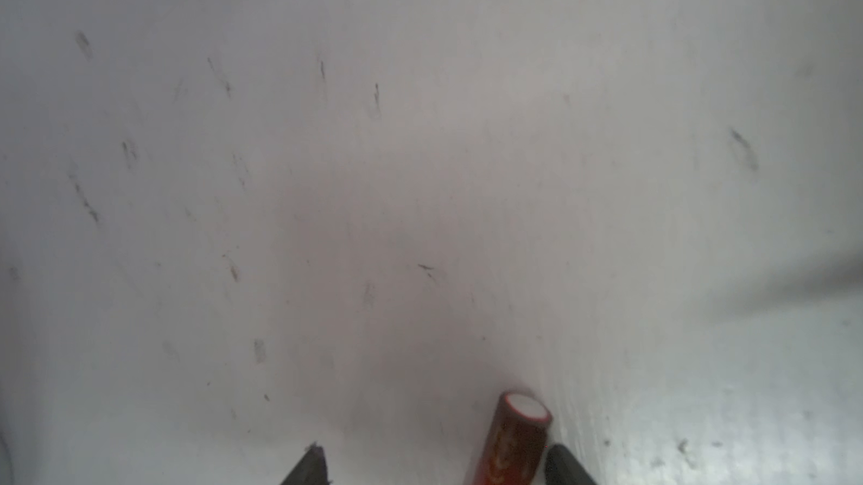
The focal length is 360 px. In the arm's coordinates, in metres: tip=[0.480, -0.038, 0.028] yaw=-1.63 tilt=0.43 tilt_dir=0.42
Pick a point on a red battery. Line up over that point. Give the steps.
Red battery: pixel (515, 442)
Spot straight below the gripper: (413, 421)
Error right in the picture ~ 0.028 m
Error up in the picture ~ 0.005 m (as if seen from straight overhead; perspective puts the point's pixel below the landing spot)
Picture right, in the arm's axes = (cos(yaw), sin(yaw)) = (cos(-1.63), sin(-1.63)) = (-0.059, -0.998)
Picture up, in the arm's axes = (-sin(yaw), cos(yaw)) = (0.998, -0.059)
Move = error right * picture right + error up * picture up = 0.028 * (-0.059, -0.998) + 0.005 * (0.998, -0.059) = (0.003, -0.028) m
Target = tip + move = (0.480, -0.038) + (0.003, -0.028) = (0.483, -0.066) m
Distance to move = sqrt(0.003**2 + (-0.028)**2) = 0.028 m
Lined up before moving (within 0.02 m)? 0.028 >= 0.02, so no
